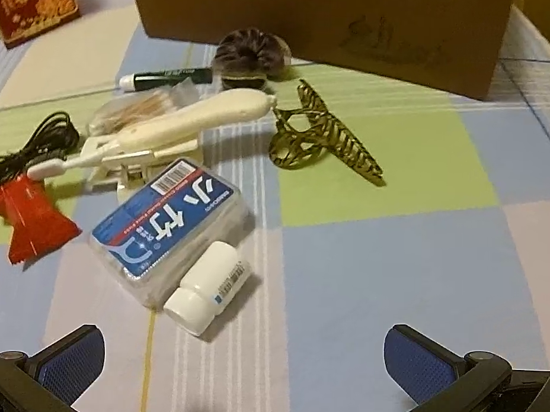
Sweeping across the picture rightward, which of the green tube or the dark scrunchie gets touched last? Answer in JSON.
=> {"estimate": "the dark scrunchie"}
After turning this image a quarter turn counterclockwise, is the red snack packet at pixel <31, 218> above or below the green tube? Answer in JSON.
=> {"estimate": "below"}
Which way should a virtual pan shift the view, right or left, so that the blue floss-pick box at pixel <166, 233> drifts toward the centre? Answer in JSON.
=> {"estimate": "left"}
